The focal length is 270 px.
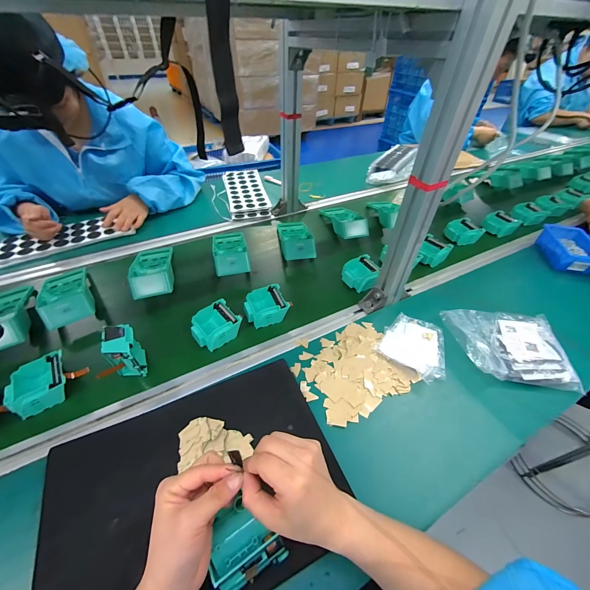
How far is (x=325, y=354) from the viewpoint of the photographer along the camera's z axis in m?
0.497

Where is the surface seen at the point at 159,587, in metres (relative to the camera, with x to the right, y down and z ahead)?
(-0.107, 0.230, 0.216)

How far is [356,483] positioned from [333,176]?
38.53 inches

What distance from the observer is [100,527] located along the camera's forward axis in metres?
0.326

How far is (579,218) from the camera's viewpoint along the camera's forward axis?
859 mm

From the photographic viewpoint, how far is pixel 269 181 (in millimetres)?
1018

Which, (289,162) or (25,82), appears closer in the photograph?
(25,82)

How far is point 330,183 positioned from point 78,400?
0.953m

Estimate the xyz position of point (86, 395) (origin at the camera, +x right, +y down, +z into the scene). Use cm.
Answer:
(-35.4, 17.1, 46.5)

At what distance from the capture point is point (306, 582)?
29.8 centimetres

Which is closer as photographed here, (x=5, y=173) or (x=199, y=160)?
(x=5, y=173)

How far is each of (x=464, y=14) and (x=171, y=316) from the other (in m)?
0.629

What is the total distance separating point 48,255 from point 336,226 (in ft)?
2.430

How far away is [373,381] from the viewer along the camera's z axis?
46.1cm

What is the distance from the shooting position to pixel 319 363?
1.585 feet

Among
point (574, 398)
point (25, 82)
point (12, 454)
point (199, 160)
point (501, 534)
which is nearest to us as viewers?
point (12, 454)

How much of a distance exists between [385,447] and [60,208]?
1.080 metres

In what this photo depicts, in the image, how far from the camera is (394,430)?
41.7 cm

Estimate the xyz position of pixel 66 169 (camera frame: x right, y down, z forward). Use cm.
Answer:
(-62.9, -34.6, 75.5)

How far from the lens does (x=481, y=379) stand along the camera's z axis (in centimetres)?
47.7

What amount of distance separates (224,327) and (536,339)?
561 mm

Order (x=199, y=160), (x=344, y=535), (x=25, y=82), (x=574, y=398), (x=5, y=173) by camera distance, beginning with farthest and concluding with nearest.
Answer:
(x=199, y=160) > (x=5, y=173) > (x=25, y=82) > (x=574, y=398) > (x=344, y=535)

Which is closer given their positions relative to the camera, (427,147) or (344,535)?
(344,535)
